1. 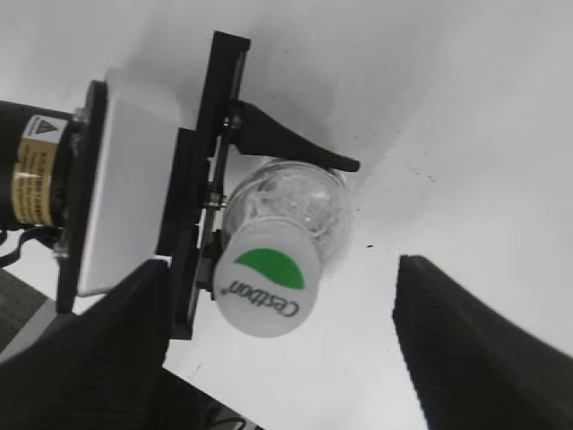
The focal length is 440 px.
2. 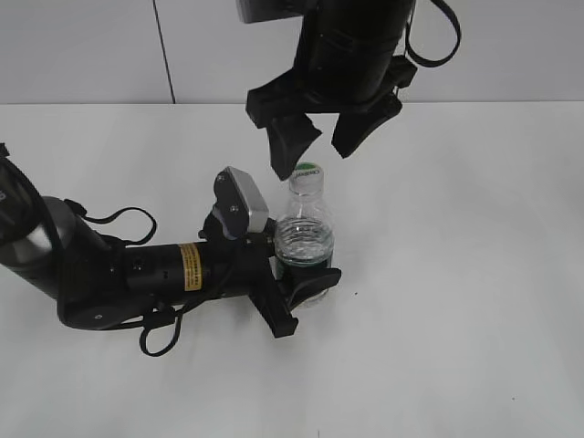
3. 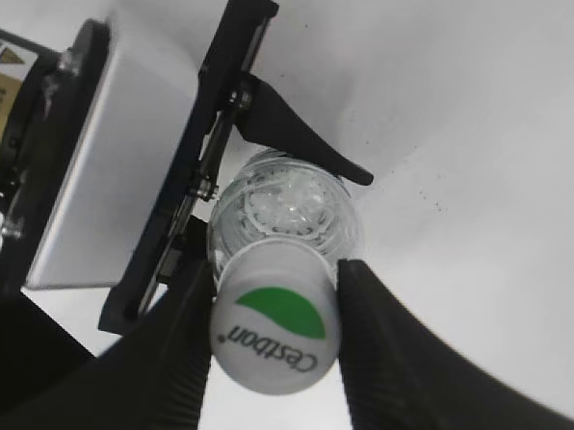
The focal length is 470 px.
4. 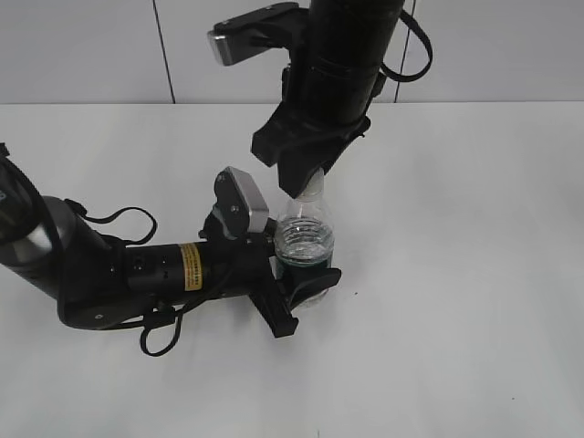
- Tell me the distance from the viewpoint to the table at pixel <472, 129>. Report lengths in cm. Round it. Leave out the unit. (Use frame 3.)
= 26
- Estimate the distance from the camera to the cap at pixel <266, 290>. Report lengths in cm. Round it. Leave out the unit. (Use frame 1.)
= 12
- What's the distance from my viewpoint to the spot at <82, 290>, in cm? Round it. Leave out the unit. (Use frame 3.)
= 30
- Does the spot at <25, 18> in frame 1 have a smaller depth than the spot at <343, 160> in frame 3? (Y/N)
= N
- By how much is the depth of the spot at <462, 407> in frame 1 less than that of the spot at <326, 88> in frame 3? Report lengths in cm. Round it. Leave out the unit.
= 18
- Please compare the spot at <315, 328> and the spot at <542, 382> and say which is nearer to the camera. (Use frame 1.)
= spot at <542, 382>
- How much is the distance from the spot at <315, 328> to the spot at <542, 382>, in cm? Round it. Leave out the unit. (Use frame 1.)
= 26
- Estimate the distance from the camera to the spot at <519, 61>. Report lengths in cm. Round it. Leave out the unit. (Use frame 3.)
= 25
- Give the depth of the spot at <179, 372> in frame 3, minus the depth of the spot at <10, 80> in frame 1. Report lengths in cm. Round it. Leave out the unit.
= -22
